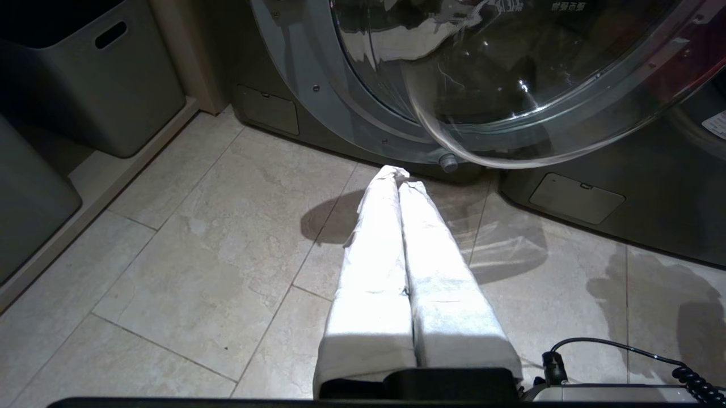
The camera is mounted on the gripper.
The direct distance between the spot at pixel (499, 304) and the floor tiles @ (198, 255) works out to 647mm.
From where the picture was taken, the spot at pixel (585, 254) is about 839mm away.
The camera sees the floor tiles @ (198, 255) at a depth of 796mm.
The straight-line distance between the spot at pixel (596, 202) and the spot at pixel (96, 102) is 1053mm.
The camera depth at the spot at pixel (54, 115) is 802mm.
In this image, the depth of the spot at pixel (96, 102) is roughly 736mm.
